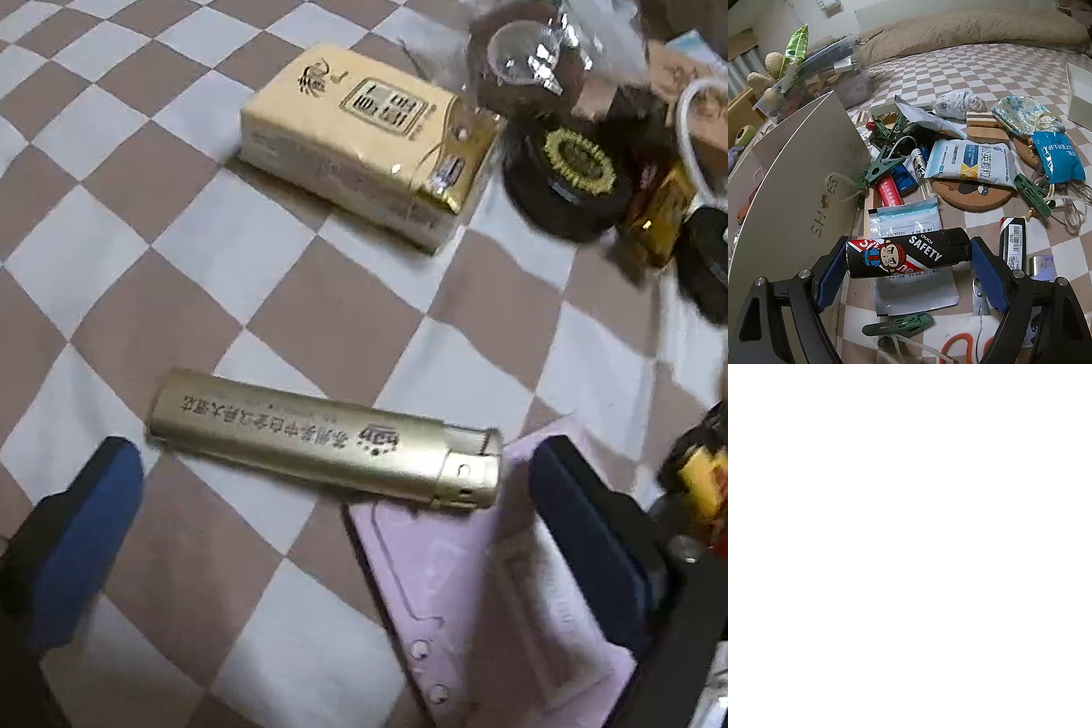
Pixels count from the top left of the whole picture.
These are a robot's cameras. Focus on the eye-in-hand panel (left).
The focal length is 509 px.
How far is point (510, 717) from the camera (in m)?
0.09
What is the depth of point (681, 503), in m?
0.11
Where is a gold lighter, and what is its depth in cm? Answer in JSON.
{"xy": [329, 438], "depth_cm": 11.1}
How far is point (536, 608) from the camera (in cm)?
9.9
